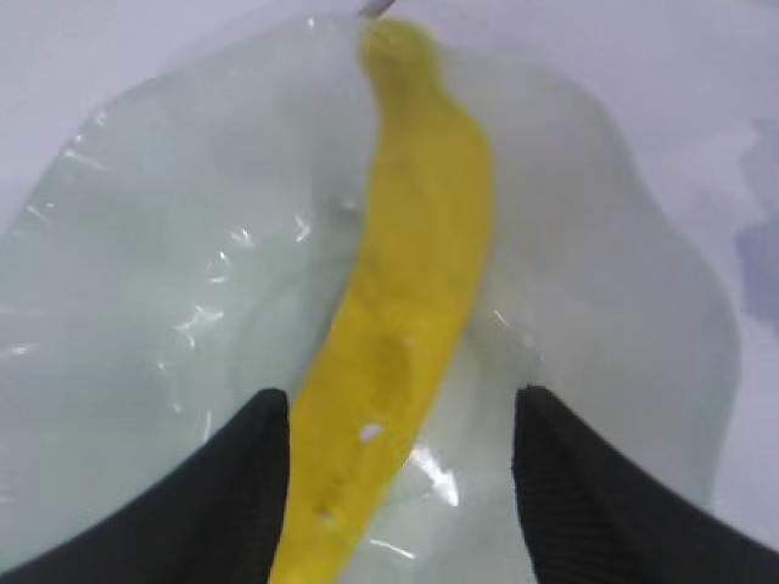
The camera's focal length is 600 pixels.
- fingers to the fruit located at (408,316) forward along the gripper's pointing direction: 5.8 cm
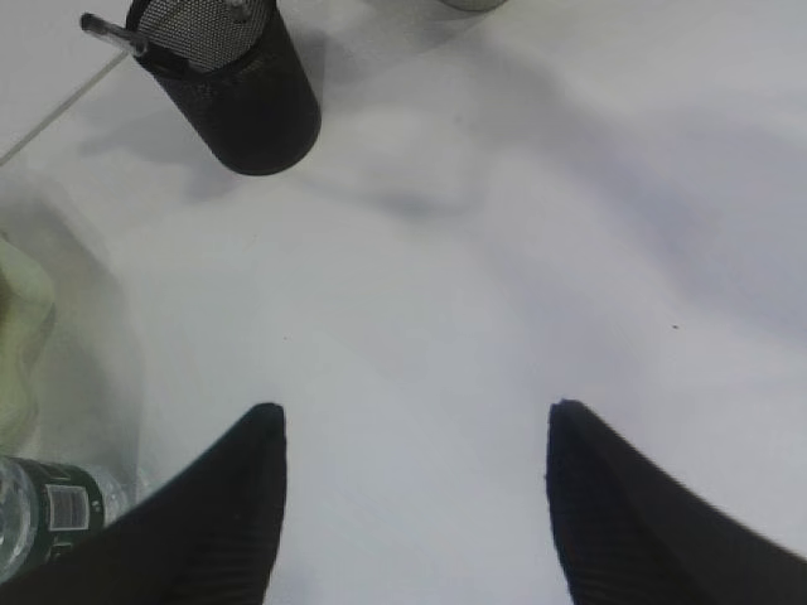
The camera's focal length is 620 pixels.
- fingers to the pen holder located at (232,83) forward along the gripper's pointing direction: 24.0 cm
